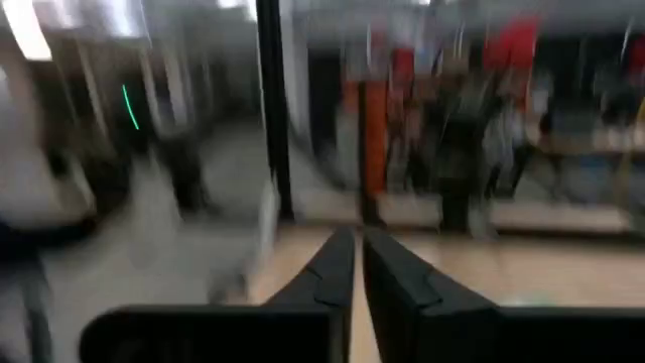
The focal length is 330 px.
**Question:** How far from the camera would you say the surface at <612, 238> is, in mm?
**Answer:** That's 657 mm.

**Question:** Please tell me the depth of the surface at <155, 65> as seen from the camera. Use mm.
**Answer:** Depth: 2472 mm.

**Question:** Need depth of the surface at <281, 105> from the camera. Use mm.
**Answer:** The camera is 692 mm from the surface at <281, 105>.

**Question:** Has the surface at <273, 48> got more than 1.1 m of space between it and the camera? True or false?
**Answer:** False.

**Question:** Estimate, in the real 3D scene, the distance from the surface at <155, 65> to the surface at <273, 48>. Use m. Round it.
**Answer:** Estimated: 2.25 m.

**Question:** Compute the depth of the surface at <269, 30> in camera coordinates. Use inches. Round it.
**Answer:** Approximately 26 in.

